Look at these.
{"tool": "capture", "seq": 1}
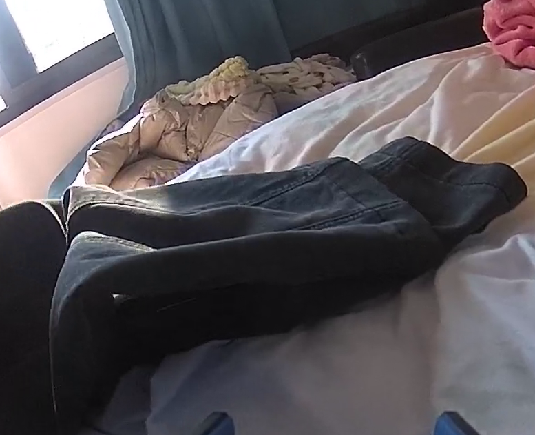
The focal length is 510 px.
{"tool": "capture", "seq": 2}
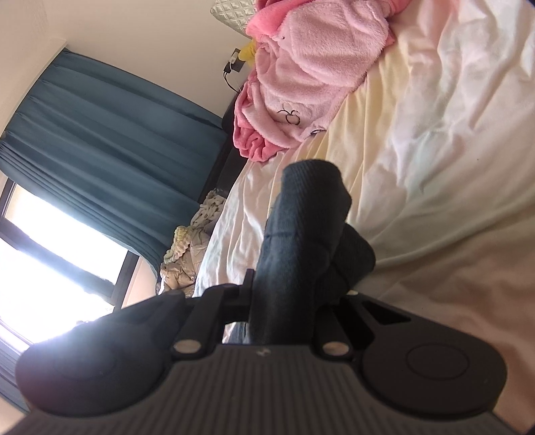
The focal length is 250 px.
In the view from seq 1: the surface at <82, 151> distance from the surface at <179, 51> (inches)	17.6
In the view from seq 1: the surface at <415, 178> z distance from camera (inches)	15.0
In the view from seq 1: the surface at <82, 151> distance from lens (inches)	63.3
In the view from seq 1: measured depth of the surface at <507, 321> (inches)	9.0
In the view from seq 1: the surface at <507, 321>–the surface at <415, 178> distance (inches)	6.8
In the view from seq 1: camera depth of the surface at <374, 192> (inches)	14.1
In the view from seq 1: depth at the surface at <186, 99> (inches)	51.4
